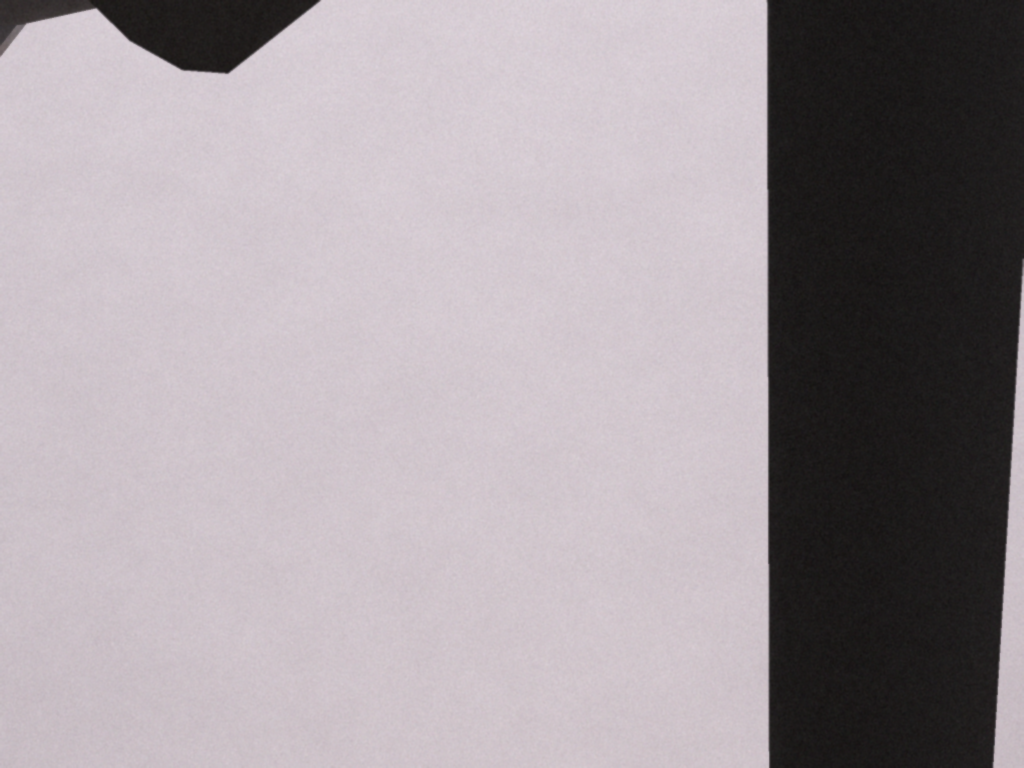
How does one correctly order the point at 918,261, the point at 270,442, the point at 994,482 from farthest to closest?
1. the point at 270,442
2. the point at 994,482
3. the point at 918,261

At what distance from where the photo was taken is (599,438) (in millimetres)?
2403

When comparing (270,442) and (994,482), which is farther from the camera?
(270,442)

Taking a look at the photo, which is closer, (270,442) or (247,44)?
(247,44)

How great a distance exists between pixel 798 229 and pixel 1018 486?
146.6 cm

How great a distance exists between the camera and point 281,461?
2401 millimetres

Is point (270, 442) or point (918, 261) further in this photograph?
point (270, 442)

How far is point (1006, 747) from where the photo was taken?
2.230 meters

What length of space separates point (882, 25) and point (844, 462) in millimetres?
137

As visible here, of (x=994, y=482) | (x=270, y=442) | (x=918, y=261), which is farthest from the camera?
(x=270, y=442)

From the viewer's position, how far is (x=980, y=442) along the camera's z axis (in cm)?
96.1

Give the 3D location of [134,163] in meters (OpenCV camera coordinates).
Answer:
(-0.239, -0.140, 2.586)

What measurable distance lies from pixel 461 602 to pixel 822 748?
50.57 inches

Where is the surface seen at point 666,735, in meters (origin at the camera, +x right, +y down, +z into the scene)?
(0.085, 0.194, 2.245)

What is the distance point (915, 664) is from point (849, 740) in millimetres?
35

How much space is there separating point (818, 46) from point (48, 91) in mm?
1804

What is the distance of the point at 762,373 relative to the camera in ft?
7.989

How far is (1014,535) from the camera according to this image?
233.7 centimetres

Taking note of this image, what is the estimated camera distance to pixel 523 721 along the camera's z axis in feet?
7.402

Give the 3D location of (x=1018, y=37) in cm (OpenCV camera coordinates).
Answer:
(10.9, -7.5, 87.8)

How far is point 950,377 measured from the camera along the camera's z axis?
93.8 centimetres

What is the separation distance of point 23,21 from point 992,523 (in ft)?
0.962

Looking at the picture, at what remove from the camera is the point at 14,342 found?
2.479 metres
